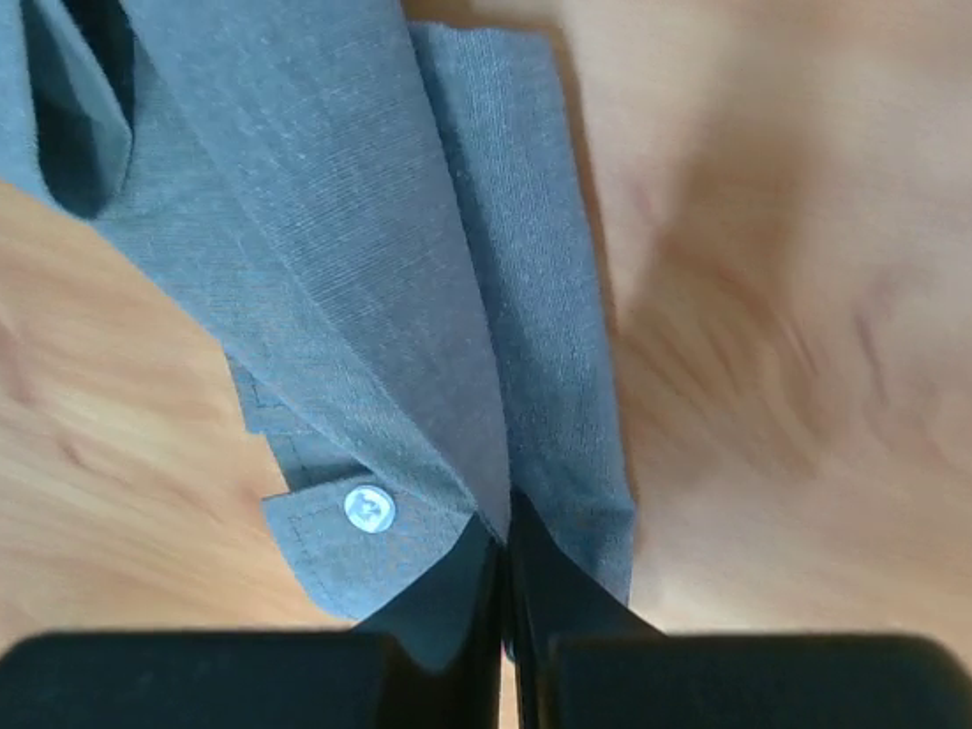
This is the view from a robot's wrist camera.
The along-axis distance from the fingertips to the grey cloth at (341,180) works out to 1.3 centimeters.
Compared with the jaws, the grey cloth is off to the left.
